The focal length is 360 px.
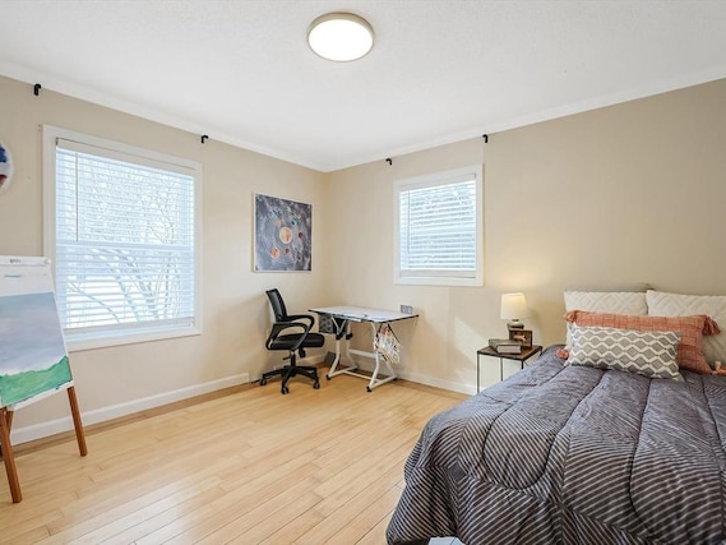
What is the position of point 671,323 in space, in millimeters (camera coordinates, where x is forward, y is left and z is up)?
(2252, -1853, -306)

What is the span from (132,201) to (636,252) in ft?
13.1

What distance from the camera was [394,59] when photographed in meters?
2.33

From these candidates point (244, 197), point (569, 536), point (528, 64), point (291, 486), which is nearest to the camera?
point (569, 536)

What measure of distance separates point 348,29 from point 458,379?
10.1 ft

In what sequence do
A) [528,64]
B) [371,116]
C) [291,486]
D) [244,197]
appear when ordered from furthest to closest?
[244,197]
[371,116]
[528,64]
[291,486]

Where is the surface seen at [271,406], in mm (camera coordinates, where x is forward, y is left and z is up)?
(3188, 813, -1178)

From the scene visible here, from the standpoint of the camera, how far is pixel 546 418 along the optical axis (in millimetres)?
1474

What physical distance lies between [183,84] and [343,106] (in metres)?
1.22

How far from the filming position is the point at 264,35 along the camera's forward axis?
208cm

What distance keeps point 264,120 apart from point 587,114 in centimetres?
270

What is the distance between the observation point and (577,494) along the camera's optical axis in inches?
45.6

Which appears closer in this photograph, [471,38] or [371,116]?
[471,38]

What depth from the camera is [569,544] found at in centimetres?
114

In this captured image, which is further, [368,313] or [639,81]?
[368,313]

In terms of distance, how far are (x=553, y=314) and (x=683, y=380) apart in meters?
1.16

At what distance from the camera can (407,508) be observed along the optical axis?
144 centimetres

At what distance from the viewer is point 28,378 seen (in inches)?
80.6

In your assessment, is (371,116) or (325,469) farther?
(371,116)

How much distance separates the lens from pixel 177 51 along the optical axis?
222cm

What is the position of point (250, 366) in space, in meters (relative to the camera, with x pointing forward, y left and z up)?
(3.87, 1.21, -1.01)

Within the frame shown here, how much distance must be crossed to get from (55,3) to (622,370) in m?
3.62

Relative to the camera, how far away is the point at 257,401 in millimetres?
3300
